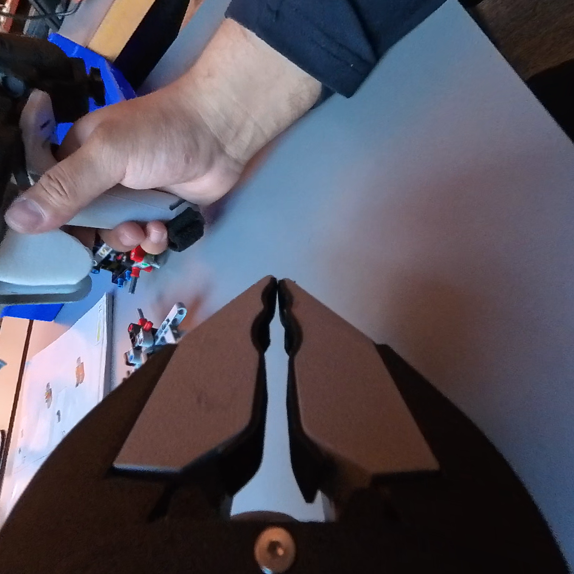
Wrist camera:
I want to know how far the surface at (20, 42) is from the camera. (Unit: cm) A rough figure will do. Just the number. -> 20
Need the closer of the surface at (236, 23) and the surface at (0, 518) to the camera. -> surface at (236, 23)
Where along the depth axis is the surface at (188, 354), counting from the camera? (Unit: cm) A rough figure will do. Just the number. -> 9
